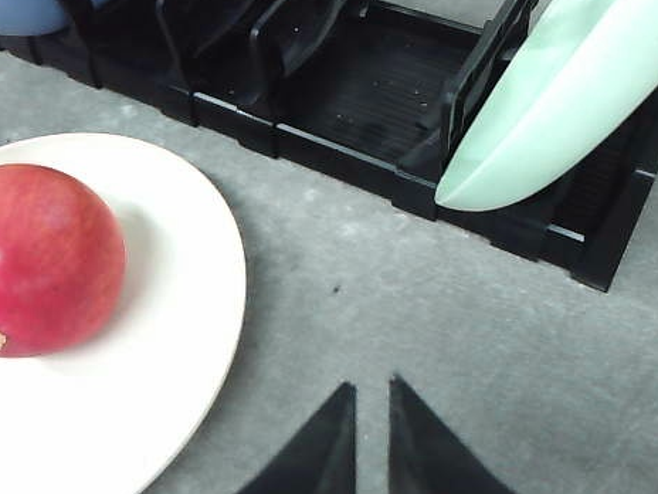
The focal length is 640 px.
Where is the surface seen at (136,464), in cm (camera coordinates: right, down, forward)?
(-7.4, 8.4, 25.4)

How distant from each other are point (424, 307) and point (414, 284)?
1.2cm

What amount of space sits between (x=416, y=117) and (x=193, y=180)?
119 millimetres

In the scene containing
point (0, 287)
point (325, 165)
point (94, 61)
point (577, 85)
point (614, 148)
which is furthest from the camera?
point (94, 61)

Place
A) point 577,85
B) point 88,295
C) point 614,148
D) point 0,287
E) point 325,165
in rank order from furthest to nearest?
point 325,165 → point 614,148 → point 88,295 → point 0,287 → point 577,85

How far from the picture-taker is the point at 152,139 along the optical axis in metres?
0.361

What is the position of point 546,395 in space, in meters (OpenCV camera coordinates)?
(0.087, 0.059, 0.252)

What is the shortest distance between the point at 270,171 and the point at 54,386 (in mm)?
142

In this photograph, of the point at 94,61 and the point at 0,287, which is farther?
the point at 94,61

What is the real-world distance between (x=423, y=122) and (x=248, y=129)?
0.090 metres

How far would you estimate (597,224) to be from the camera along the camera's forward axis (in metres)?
0.248

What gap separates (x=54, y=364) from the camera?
0.293 meters

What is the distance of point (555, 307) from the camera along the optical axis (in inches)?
10.70

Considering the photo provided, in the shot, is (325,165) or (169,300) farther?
(325,165)

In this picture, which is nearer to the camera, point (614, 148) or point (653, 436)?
point (653, 436)

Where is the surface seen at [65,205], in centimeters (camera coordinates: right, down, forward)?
(-10.0, -1.6, 25.2)

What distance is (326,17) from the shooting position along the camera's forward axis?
1.148ft

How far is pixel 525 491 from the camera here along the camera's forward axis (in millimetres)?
235

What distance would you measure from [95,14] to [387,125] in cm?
17.7

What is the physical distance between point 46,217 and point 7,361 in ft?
0.294

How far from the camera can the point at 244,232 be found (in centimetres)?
31.9

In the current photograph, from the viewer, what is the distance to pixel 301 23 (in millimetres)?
347

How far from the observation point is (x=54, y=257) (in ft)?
0.793
